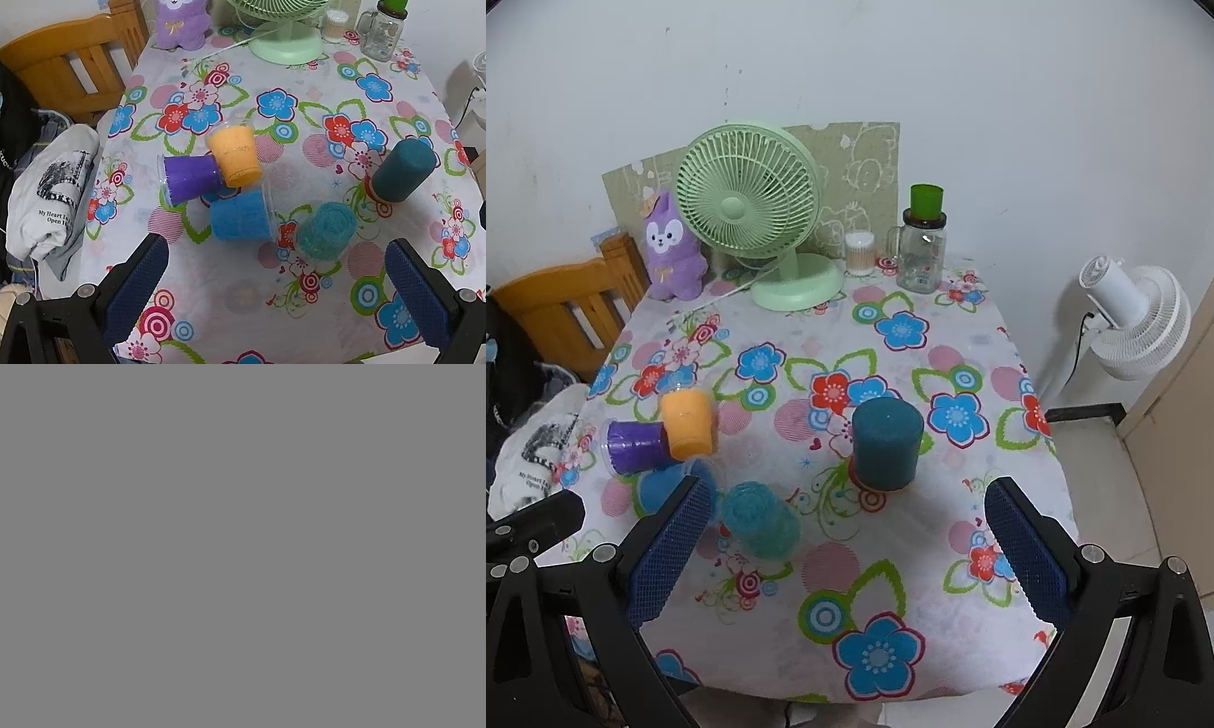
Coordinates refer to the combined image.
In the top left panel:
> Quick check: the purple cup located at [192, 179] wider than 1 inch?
Yes.
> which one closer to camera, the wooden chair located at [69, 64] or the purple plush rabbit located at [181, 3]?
The purple plush rabbit is closest.
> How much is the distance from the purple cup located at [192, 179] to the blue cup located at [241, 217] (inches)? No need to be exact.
Estimated: 3 inches.
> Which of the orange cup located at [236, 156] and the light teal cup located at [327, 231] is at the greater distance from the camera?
The orange cup is the farther one.
